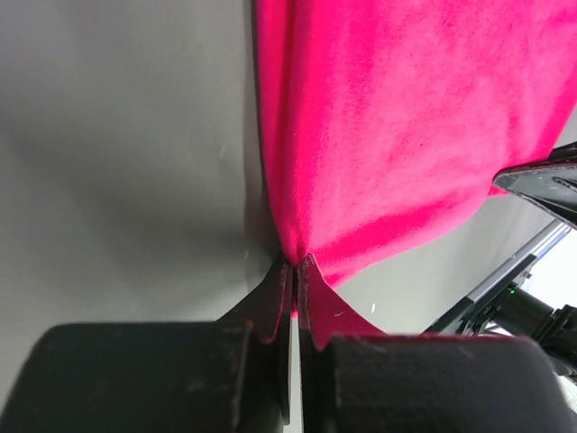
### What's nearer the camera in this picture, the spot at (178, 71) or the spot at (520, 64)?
The spot at (178, 71).

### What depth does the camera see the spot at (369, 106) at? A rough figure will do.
127mm.

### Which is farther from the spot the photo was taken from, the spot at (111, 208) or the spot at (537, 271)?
The spot at (537, 271).

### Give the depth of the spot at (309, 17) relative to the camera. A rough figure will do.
95mm.

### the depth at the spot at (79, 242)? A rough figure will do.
93mm.

